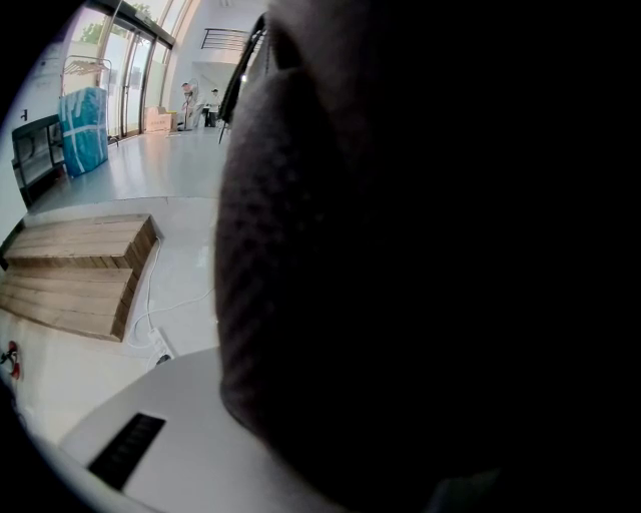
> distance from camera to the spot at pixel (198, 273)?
693 millimeters
